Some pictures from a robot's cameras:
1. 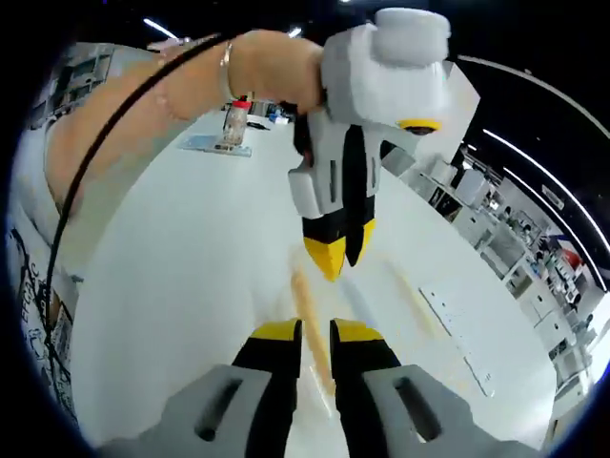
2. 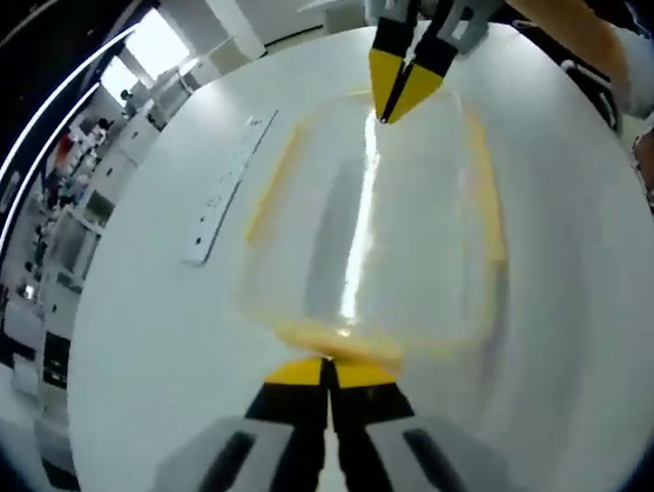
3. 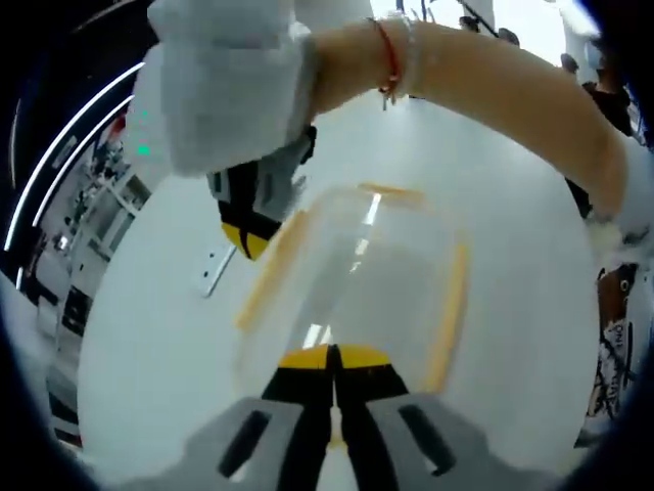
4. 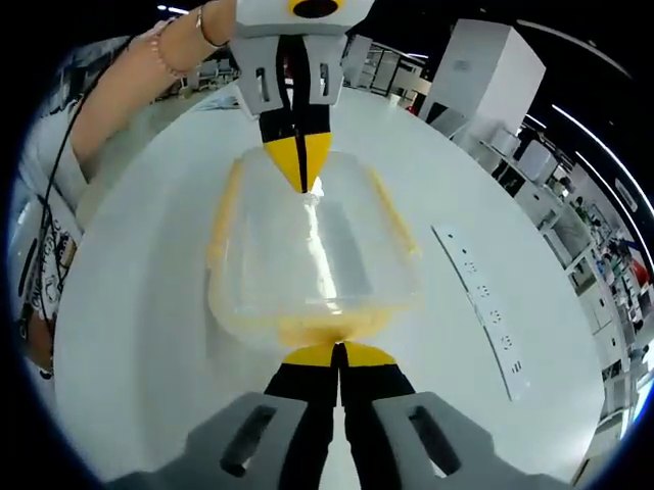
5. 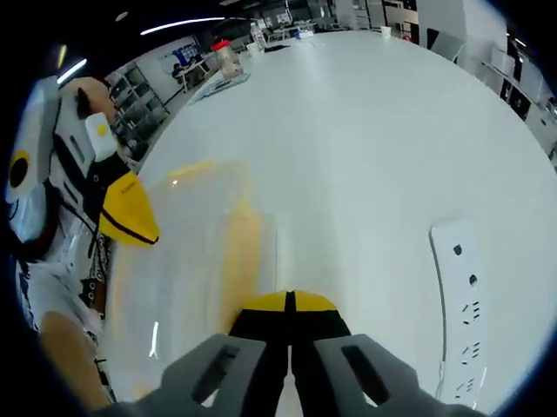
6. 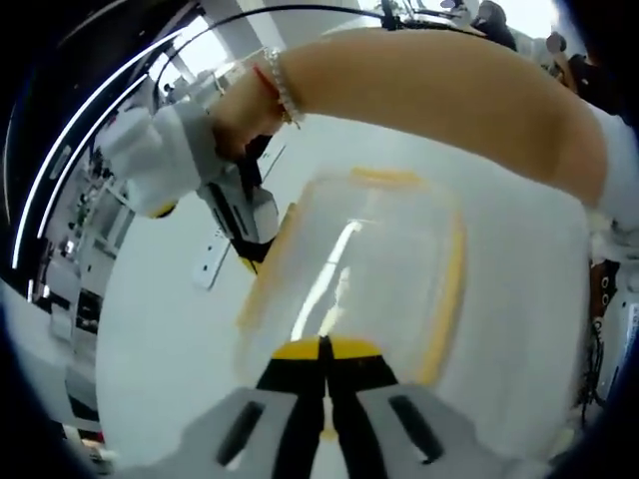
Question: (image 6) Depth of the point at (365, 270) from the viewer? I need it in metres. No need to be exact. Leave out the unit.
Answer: 0.22

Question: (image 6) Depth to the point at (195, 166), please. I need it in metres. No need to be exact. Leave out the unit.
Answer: 0.10

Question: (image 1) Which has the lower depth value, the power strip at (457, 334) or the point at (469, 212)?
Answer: power strip at (457, 334)

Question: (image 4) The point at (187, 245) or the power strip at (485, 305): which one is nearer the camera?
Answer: point at (187, 245)

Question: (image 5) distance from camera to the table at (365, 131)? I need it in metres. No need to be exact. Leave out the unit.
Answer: 0.21

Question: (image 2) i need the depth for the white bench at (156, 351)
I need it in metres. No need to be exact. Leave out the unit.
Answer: 0.24

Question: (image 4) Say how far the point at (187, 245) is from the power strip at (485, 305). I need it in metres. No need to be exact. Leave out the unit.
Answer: 0.38

